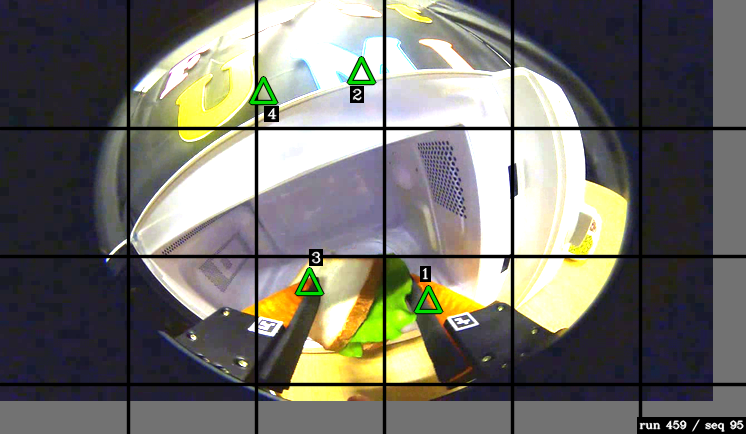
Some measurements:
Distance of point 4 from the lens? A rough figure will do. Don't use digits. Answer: thirty-two centimetres
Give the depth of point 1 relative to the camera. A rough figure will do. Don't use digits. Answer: nine centimetres
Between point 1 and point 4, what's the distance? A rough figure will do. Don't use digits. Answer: fifty-four centimetres
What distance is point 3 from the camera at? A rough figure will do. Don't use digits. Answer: thirteen centimetres
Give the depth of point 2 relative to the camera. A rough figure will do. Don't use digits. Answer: thirty-four centimetres
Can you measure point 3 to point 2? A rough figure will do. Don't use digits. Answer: fifty-one centimetres
